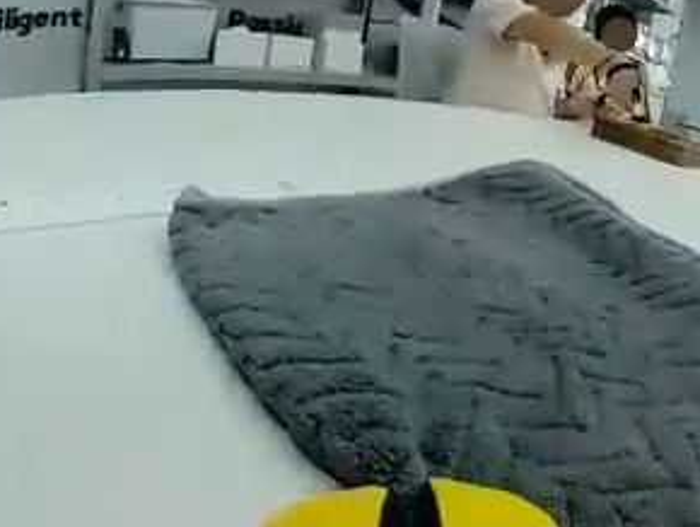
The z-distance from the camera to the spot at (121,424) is 13.8 centimetres.
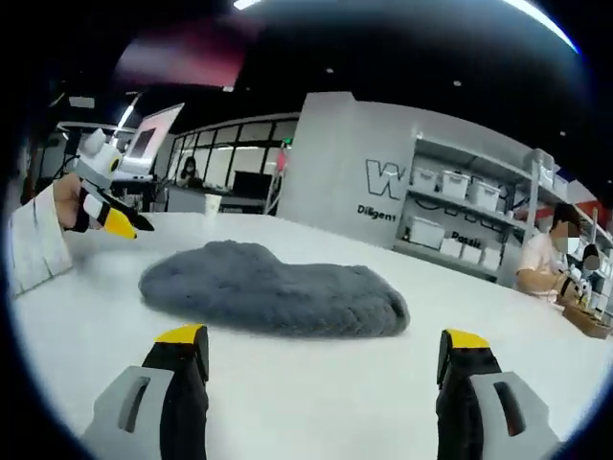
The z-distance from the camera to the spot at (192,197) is 197.7 centimetres.
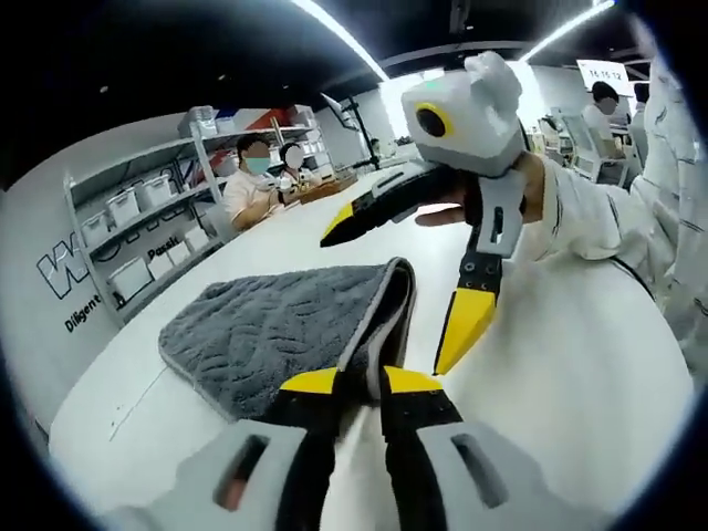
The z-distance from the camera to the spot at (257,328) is 19.3 centimetres.
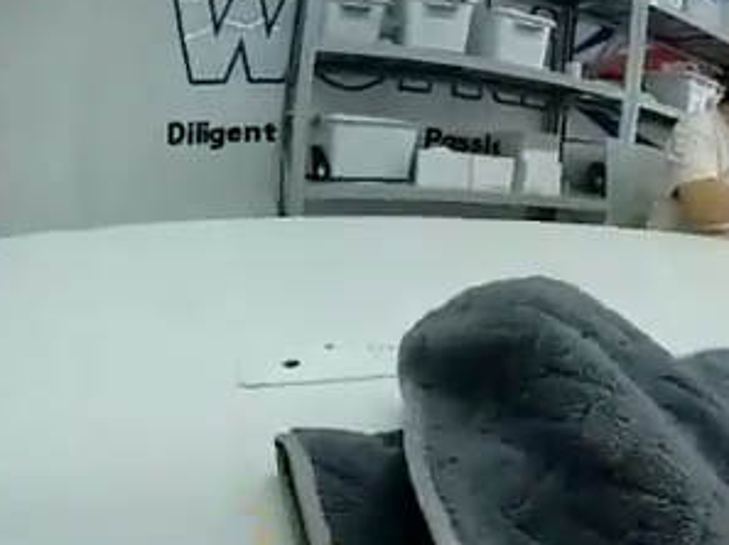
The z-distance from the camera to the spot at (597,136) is 287.0 centimetres.
